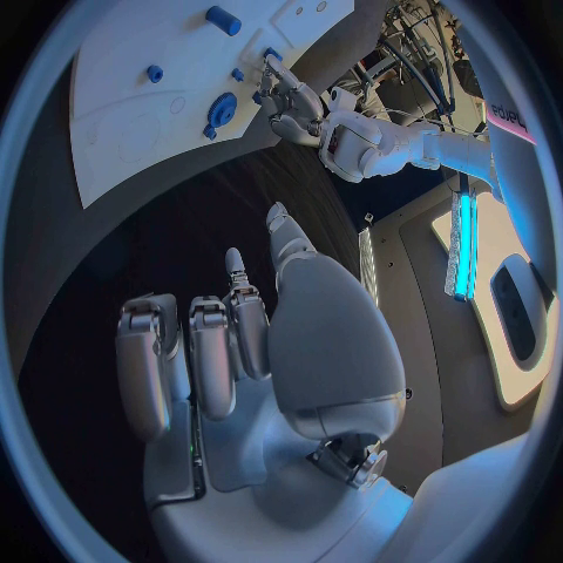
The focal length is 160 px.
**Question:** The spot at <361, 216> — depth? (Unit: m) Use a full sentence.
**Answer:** The distance between the lens and the spot at <361, 216> is 2.430 metres.

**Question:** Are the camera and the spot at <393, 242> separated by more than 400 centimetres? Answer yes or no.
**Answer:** no

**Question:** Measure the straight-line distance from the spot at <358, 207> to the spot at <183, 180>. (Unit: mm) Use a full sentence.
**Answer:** Going straight from the spot at <358, 207> to the spot at <183, 180> covers 2761 millimetres.

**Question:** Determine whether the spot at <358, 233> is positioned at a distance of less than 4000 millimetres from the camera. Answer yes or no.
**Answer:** yes

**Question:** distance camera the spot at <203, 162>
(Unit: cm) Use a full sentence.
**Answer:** The depth of the spot at <203, 162> is 33.2 centimetres.

